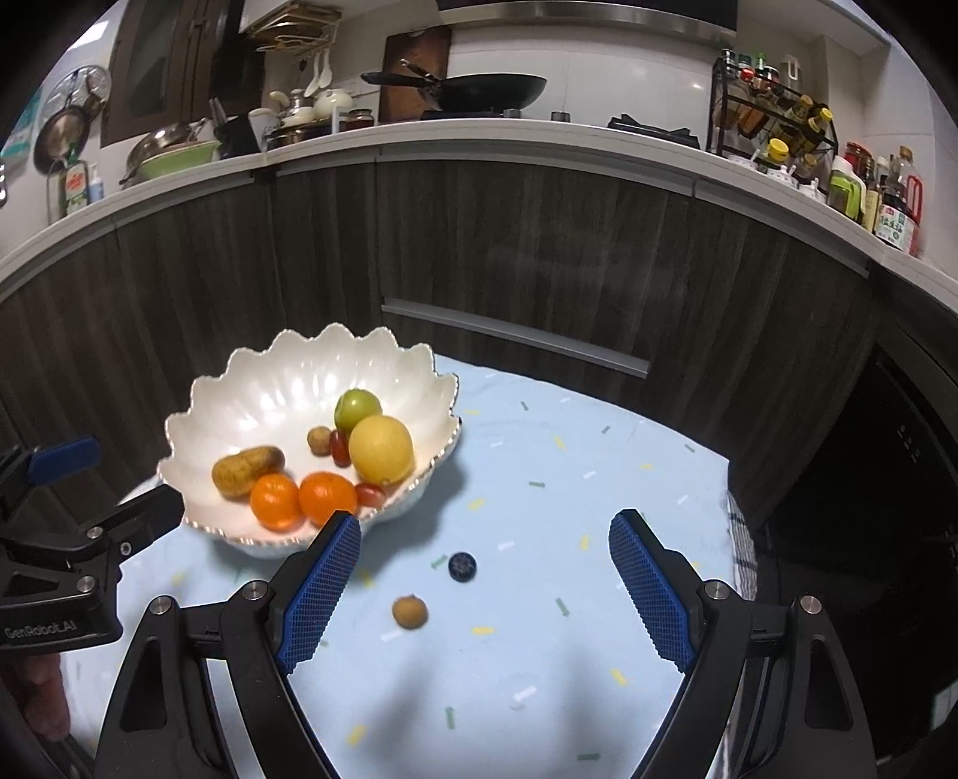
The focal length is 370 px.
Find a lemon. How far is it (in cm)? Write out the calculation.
Pixel: (381, 442)
Opposite edges: (374, 415), (388, 485)
Span in pixels = √((388 − 374)² + (485 − 415)²) = 71 px
Actual span ≈ 5.9 cm
Depth = focal length × actual span ÷ span in pixels = 370 × 5.9 ÷ 71 = 30.7 cm
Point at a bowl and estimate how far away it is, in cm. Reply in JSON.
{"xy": [284, 390], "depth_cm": 37.7}
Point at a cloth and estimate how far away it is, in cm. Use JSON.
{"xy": [533, 669], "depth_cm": 19.7}
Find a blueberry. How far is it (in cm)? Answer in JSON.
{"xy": [460, 564], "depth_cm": 25.2}
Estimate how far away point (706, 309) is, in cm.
52.1
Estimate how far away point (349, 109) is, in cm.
91.9
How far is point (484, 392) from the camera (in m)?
0.43
